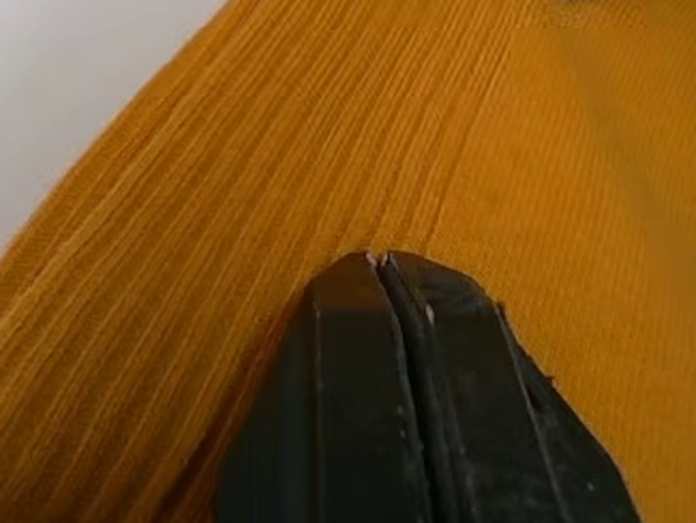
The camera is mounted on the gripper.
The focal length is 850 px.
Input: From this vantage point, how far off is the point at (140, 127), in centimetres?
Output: Its depth is about 9.7 centimetres.
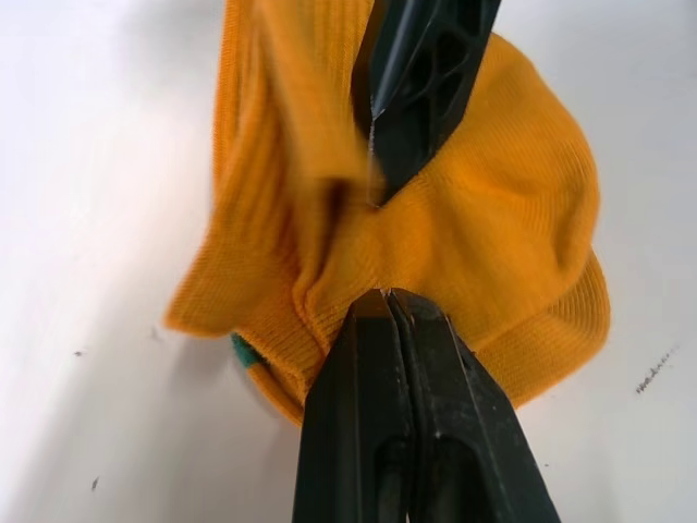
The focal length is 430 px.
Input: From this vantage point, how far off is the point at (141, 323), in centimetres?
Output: Its depth is about 10.1 centimetres.
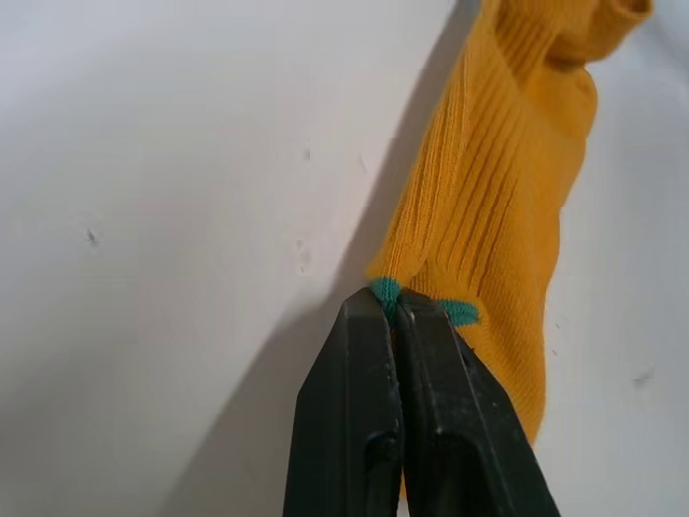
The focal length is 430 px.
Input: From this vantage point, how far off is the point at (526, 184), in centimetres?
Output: Its depth is about 12.5 centimetres.
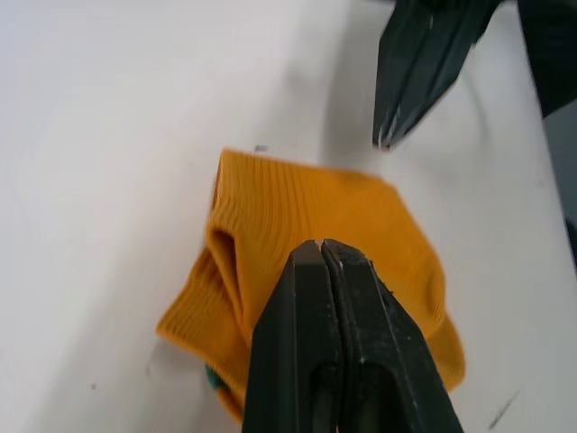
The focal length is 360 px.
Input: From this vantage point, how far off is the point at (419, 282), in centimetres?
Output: Its depth is about 12.8 centimetres.
